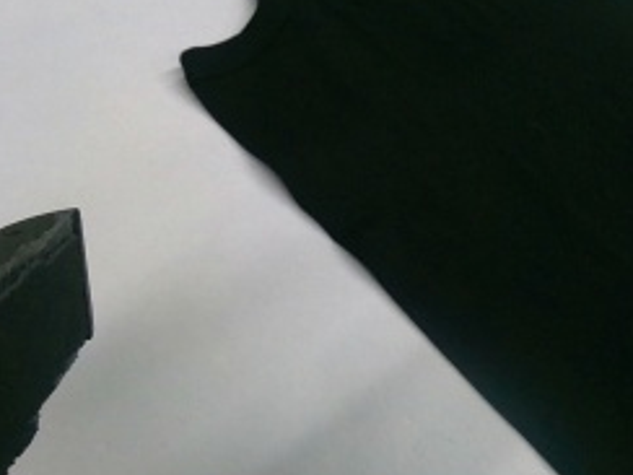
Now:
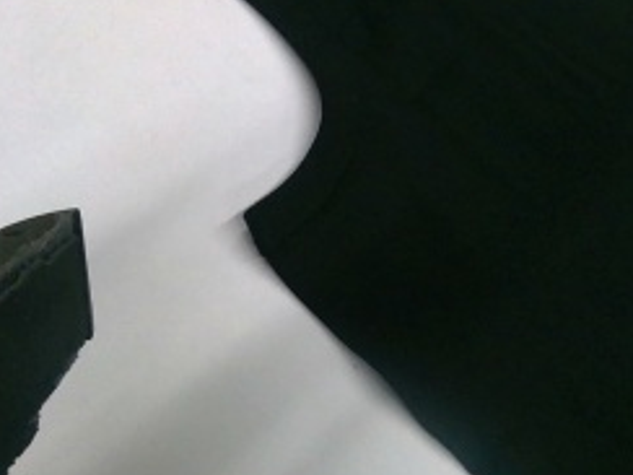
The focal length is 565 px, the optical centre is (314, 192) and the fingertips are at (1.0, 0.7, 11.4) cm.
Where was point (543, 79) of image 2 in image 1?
[445, 7]
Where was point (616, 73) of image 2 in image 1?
[509, 11]
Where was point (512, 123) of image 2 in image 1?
[413, 29]
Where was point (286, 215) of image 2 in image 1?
[216, 64]
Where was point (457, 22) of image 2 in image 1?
out of view
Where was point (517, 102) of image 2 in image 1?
[420, 18]
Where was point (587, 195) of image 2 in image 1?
[467, 76]
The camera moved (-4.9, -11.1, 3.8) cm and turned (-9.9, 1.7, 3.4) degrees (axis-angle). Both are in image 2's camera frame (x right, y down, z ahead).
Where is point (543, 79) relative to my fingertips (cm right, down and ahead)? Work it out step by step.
Same point in image 1: (445, 7)
Lens distortion: small
Without the rotation = (445, 7) rotated by (9.9, -1.7, -3.4) degrees = (422, -115)
Shift in y = -115 - 79 = -194 px
Pixels from centre = -115 - 192 = -307 px
Depth = (focal length × move down - pixels from centre × move ahead) / shift = (565 × (-11.1) - (-307) × 3.8) / (-194) = (-6271.5 - (-1166.6)) / (-194) = -5104.9 / (-194) = 26.3 cm
Right of the camera = (x - centre x) × depth / focal length = (543 - 314) × 26.3 / 565 = 10.7 cm
Down from the camera = (y - centre y) × depth / focal length = (79 - 192) × 26.3 / 565 = -5.3 cm
Offset = (right, down, depth) - fingertips = (10.7, -5.3, 26.3) - (1.0, 0.7, 11.4) = (9.7, -6.0, 14.9) cm
Would closing now pinch that exact spot? no
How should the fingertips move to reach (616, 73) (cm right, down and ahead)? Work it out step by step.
Same point in image 1: (509, 11)
Lens distortion: small
Without the rotation = (509, 11) rotated by (9.9, -1.7, -3.4) degrees = (490, -114)
Shift in y = -114 - 73 = -187 px
Pixels from centre = -114 - 192 = -306 px
Depth = (focal length × move down - pixels from centre × move ahead) / shift = (565 × (-11.1) - (-306) × 3.8) / (-187) = (-6271.5 - (-1162.8)) / (-187) = -5108.7 / (-187) = 27.3 cm
Right of the camera = (x - centre x) × depth / focal length = (616 - 314) × 27.3 / 565 = 14.6 cm
Down from the camera = (y - centre y) × depth / focal length = (73 - 192) × 27.3 / 565 = -5.7 cm
Offset = (right, down, depth) - fingertips = (14.6, -5.7, 27.3) - (1.0, 0.7, 11.4) = (13.6, -6.4, 15.9) cm
Would closing now pinch that exact spot? no
